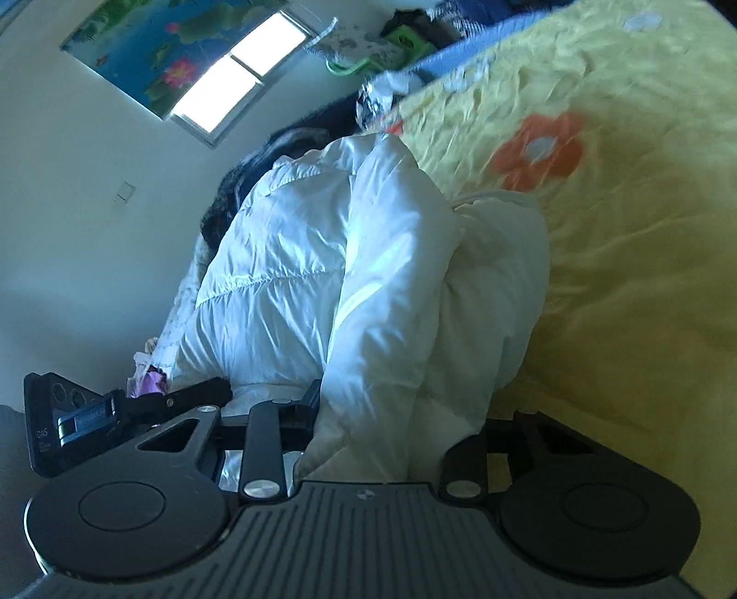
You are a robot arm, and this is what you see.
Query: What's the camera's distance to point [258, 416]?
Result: 8 centimetres.
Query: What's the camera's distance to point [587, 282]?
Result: 15 centimetres.
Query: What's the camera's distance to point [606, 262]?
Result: 15 centimetres.
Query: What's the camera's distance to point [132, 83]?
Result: 141 centimetres.
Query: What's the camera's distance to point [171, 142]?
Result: 167 centimetres.
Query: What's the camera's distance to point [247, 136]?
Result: 187 centimetres.
